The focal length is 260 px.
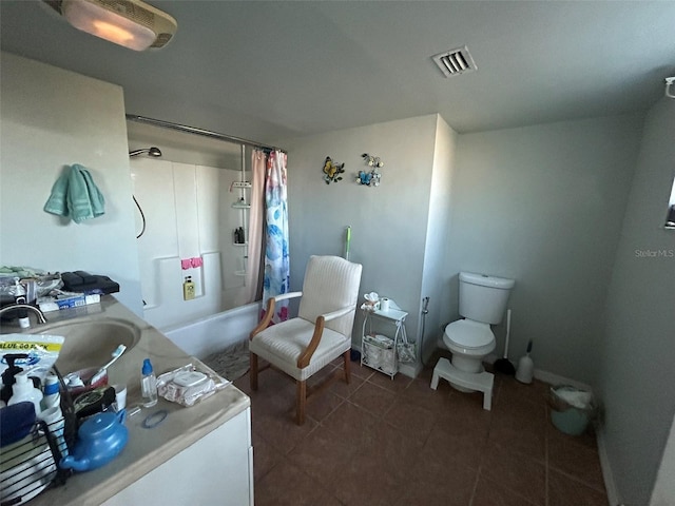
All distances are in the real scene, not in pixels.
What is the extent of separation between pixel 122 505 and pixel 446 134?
8.17 ft

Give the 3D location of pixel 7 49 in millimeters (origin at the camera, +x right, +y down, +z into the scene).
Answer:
(-1548, -958, 1238)

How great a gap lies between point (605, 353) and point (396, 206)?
1.71m

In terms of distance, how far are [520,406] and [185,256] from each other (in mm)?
3278

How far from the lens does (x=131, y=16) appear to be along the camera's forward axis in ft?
2.85

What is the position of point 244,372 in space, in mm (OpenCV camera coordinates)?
(-766, 982, 2164)

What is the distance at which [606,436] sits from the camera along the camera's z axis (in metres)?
1.50

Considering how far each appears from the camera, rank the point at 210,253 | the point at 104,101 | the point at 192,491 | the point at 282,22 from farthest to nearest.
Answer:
the point at 210,253 > the point at 104,101 > the point at 282,22 > the point at 192,491

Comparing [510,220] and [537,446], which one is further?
[510,220]

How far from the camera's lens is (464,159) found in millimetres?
2350

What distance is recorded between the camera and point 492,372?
2.26m

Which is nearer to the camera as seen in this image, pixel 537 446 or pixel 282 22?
pixel 282 22

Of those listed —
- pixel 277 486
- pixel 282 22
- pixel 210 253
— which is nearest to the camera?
pixel 282 22

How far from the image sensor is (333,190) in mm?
2463

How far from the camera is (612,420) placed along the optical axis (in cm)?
147

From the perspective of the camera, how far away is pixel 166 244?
2.70 m

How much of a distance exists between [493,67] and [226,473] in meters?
1.91

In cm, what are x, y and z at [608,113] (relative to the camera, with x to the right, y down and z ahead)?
(178, -92, 174)

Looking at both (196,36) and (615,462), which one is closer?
(196,36)

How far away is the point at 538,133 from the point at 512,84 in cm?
83

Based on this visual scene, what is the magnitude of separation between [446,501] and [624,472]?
2.68 ft

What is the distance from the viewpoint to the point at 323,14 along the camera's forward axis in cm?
96

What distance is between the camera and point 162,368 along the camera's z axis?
85cm
